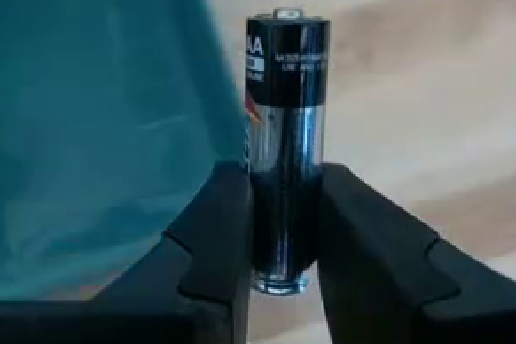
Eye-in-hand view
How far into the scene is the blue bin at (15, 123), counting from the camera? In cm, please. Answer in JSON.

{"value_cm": 25.8}

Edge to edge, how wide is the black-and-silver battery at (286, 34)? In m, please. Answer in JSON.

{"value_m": 0.012}

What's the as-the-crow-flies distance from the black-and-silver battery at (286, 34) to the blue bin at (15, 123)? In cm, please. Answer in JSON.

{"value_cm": 20.0}

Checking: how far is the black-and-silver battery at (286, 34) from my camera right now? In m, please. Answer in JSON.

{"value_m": 0.090}

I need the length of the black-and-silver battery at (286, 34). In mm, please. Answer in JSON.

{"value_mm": 47}

